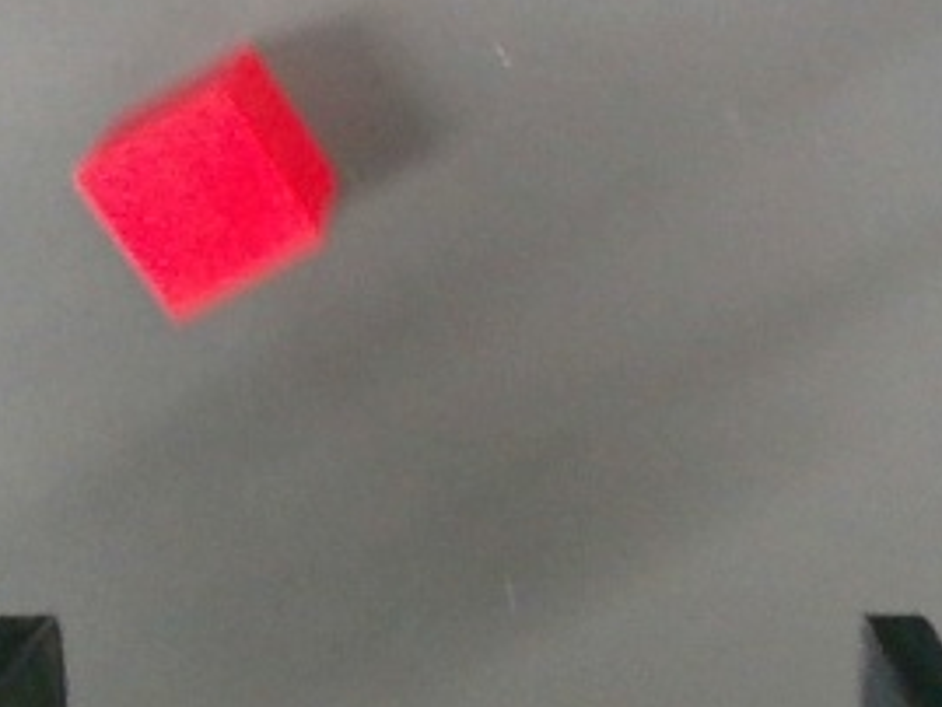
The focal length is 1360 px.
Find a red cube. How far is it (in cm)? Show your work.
Pixel: (208, 183)
Edge pixels: (160, 100), (261, 277)
Apparent size = sqrt((261 - 160)^2 + (277 - 100)^2) = 204 px
Actual size: about 3.7 cm
Depth = focal length * actual size / apparent size = 1360 * 3.7 / 204 = 24.7 cm
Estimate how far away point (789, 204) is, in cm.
30.1
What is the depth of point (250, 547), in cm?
32.5
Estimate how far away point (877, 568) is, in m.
0.334
